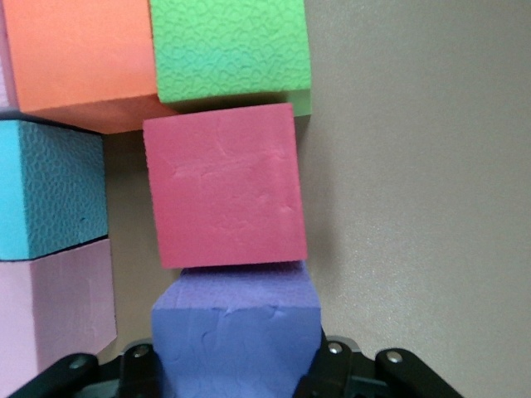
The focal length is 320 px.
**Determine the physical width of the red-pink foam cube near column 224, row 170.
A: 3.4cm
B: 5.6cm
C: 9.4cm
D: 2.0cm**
B

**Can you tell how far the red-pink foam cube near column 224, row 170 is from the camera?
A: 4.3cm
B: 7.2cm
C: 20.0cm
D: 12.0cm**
D

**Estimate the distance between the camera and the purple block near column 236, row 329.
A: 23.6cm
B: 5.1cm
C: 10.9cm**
C

